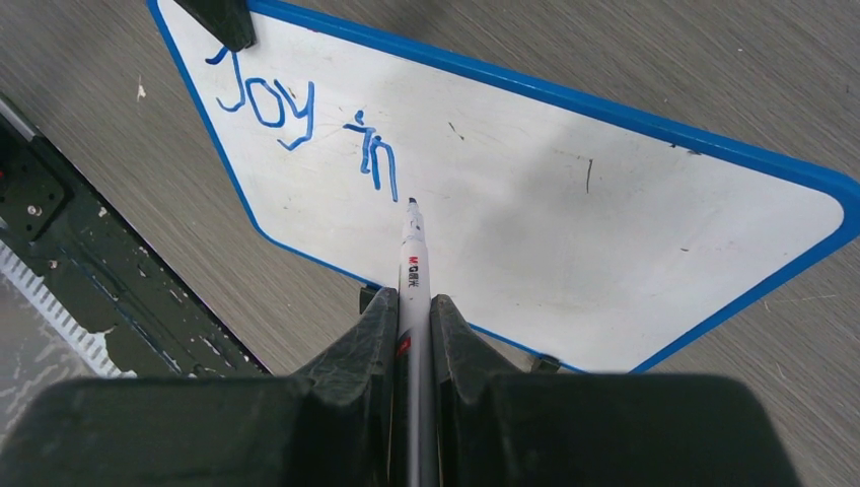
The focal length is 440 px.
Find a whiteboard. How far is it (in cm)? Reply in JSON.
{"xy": [619, 223], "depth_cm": 18.8}
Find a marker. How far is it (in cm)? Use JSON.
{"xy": [413, 425], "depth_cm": 9.7}
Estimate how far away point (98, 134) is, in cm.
40.5
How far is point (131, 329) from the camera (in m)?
0.408
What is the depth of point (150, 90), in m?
0.393
